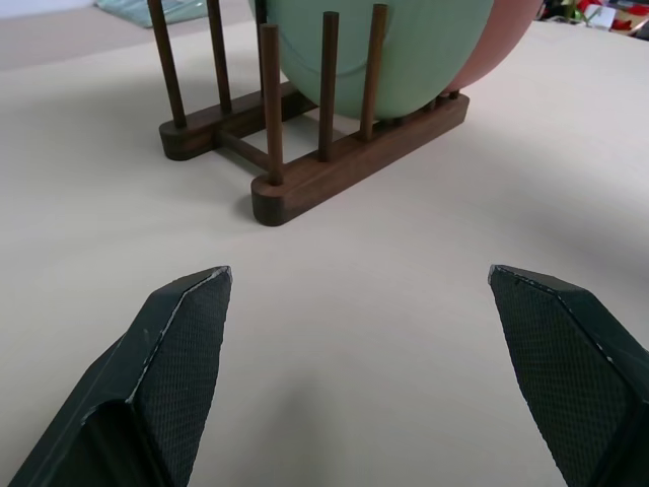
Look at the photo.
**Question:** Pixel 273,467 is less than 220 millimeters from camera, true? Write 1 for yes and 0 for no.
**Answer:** 1

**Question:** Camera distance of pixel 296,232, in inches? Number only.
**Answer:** 8.2

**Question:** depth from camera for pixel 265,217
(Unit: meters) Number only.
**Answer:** 0.210

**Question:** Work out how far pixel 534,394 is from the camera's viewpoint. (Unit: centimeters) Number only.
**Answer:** 8.2

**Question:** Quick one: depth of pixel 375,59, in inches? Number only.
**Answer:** 8.6

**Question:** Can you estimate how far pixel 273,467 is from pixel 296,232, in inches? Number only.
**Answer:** 4.6

